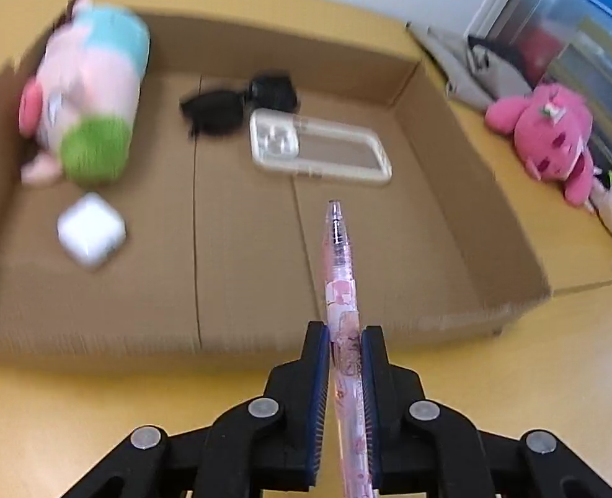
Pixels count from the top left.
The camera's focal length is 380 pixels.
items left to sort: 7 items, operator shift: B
[request] What distance separates the pink plush toy located at (85, 102) from the camera? [inches]
[reply] 8.9 inches.
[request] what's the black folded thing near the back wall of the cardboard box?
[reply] It looks like a pair of sunglasses.
[request] What is the depth value of pixel (501, 149)? [inches]
[reply] 22.2 inches.
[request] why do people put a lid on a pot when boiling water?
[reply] The lid traps heat so the water boils faster.
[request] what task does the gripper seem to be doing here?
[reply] Putting a pen in the box
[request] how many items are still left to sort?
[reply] 7 items
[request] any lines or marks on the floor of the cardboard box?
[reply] Yes, there are dark seam lines running across the cardboard.
[request] Distance of the white charger located at (91, 232) from the lens? [inches]
[reply] 9.1 inches.
